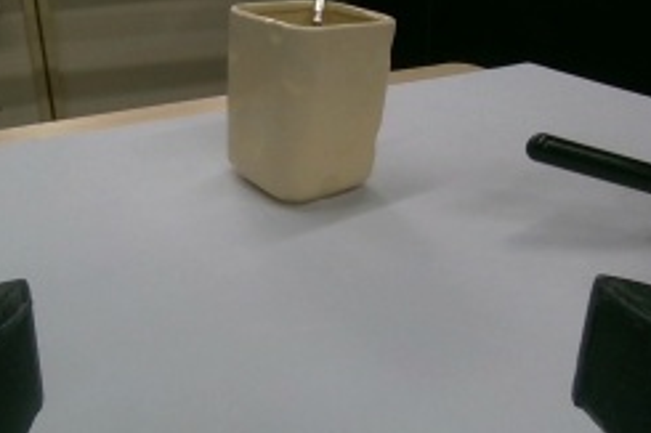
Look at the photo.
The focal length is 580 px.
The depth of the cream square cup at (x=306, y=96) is 32 cm.
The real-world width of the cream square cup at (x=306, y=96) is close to 10 cm.
